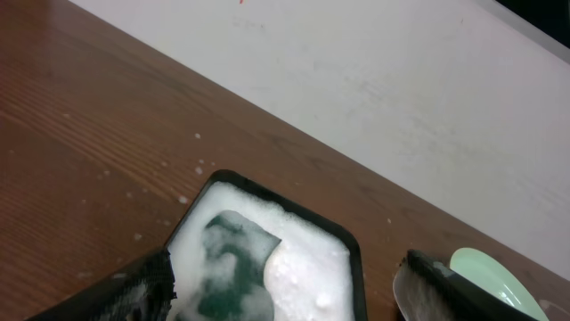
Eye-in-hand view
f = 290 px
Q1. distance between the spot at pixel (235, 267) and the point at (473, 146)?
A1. 22.0 in

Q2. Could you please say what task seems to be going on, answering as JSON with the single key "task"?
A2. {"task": "washing dishes"}

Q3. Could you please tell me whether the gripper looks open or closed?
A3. It looks open

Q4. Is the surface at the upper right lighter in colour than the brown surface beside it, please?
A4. Yes, it is lighter

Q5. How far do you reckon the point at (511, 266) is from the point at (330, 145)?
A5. 18.0 in

